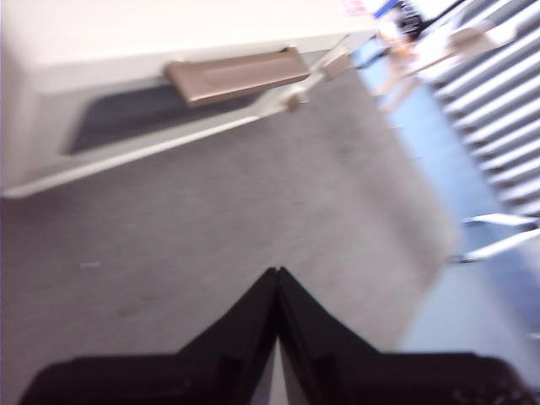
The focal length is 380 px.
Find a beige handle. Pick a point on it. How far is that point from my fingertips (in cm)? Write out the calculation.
Where the fingertips would meet: at (279, 295), depth ≈ 12.3 cm
Beige handle: at (205, 83), depth ≈ 24.7 cm
Ahead = object depth − fingertip depth = 24.7 − 12.3 = 12.4 cm
Right of the fingertips ≈ -4.6 cm
Down from the fingertips ≈ -10.6 cm
Distance = √(ahead² + right² + down²) = √(12.4² + (-4.6)² + (-10.6)²) = 16.9 cm
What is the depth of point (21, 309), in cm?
30.6
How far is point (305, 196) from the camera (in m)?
0.55
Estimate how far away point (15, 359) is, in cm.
29.3
